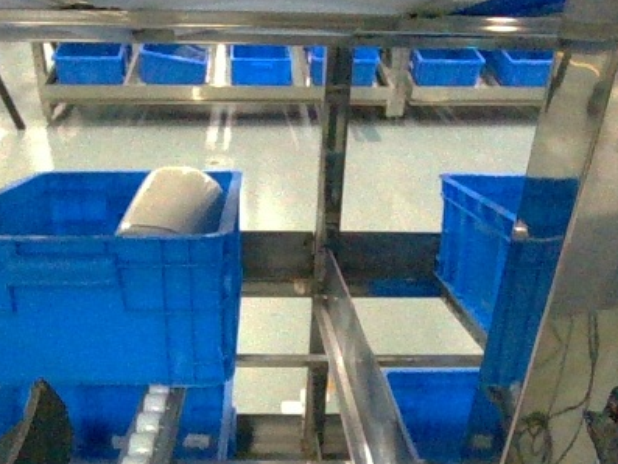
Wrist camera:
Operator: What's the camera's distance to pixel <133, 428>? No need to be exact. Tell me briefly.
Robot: Pixel <133, 428> sits about 65 centimetres away.
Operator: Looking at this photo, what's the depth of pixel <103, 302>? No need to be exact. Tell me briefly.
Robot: 60 centimetres, roughly.
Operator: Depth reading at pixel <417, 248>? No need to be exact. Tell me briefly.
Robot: Somewhere near 107 centimetres.
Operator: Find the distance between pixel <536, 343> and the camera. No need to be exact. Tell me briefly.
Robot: Estimated at 22 centimetres.
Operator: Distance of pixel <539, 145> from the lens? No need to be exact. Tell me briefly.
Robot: Estimated at 22 centimetres.
